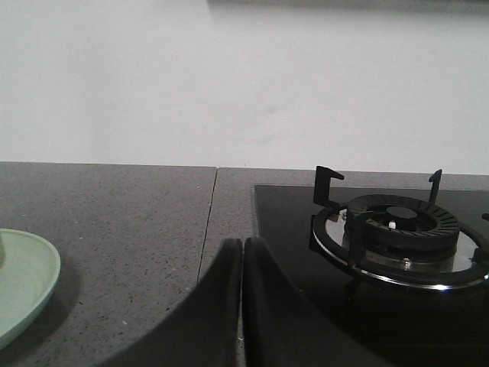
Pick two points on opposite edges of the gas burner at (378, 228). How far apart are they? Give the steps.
Actual size ≈ 16.9 cm
Opposite edges: (312, 226), (473, 231)
Size in pixels = √((473 − 312)² + (231 − 226)²) = 161 px
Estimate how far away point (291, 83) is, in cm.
62.6
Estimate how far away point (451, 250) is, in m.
0.361
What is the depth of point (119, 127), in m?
0.640
